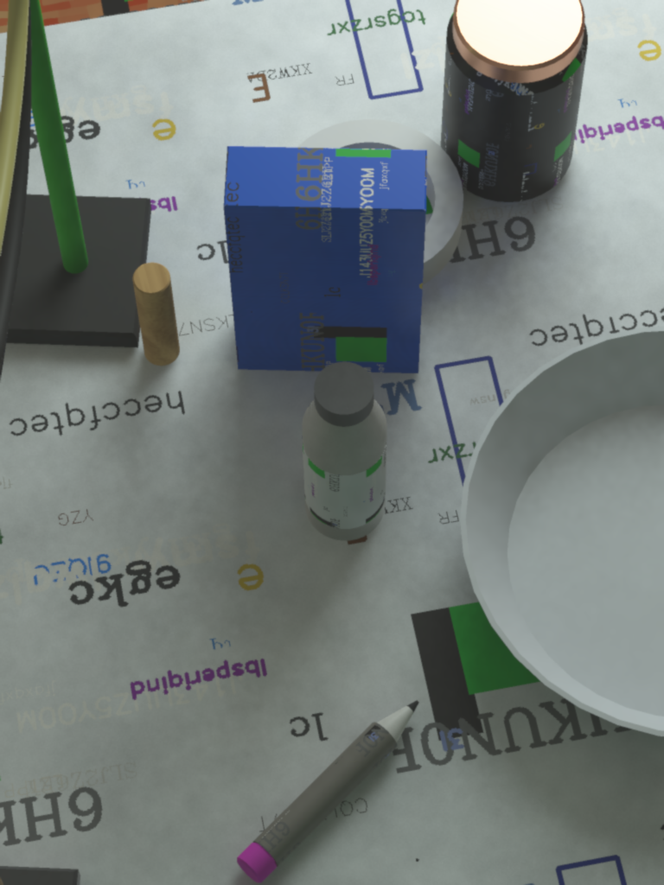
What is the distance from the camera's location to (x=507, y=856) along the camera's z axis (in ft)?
4.029

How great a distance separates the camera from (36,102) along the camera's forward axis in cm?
122.6

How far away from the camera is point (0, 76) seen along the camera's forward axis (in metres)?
1.455

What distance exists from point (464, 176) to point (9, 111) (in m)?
0.351

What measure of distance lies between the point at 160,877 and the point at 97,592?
16.3cm

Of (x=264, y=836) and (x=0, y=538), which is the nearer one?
(x=264, y=836)

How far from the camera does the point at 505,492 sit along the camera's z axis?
4.285 ft

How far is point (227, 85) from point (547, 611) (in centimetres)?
38.8

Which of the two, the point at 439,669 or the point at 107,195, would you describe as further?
the point at 107,195

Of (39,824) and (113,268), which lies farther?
(113,268)

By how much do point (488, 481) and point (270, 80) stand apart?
12.26 inches

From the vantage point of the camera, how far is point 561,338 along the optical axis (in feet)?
4.487

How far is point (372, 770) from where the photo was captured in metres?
1.240

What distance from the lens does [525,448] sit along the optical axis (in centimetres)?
131.5

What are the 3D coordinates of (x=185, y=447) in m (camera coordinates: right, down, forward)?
(-0.081, 0.003, 1.338)

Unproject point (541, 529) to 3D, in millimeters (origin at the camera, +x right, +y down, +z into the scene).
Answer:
(113, 47, 1308)

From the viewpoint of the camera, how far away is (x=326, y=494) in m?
1.266

